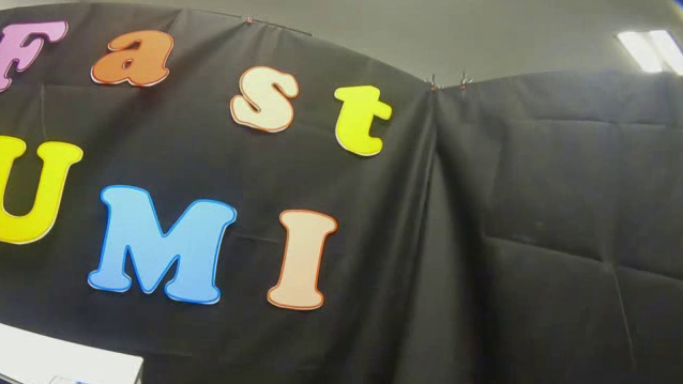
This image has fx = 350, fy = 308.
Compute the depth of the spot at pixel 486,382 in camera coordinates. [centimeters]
64.3cm.

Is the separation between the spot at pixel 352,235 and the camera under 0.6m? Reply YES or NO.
NO.

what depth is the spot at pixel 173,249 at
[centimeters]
71.8cm.

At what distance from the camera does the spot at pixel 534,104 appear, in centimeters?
84.2cm.

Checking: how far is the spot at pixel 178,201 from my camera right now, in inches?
29.3in.

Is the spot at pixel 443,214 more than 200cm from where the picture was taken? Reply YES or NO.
NO.

